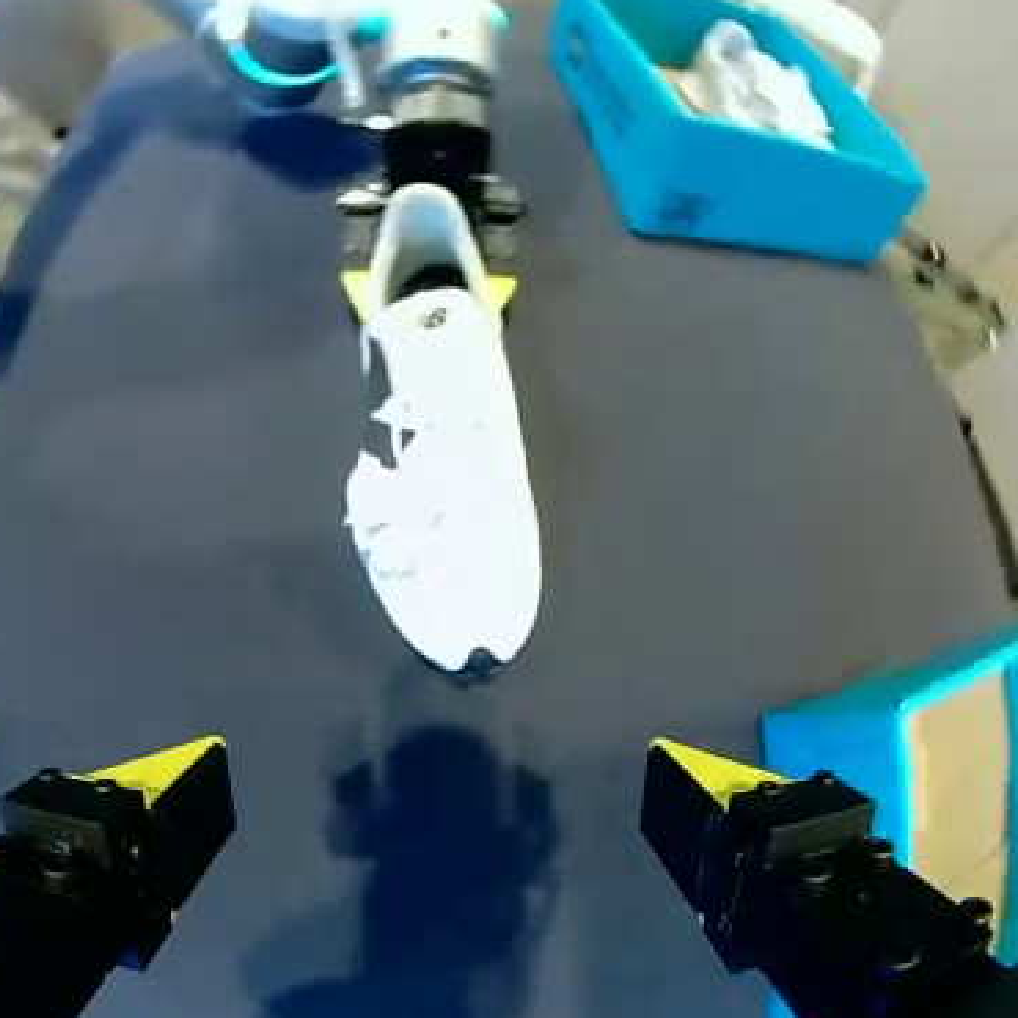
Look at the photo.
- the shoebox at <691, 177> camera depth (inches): 14.6
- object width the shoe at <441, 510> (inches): 3.6
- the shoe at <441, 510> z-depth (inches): 11.8
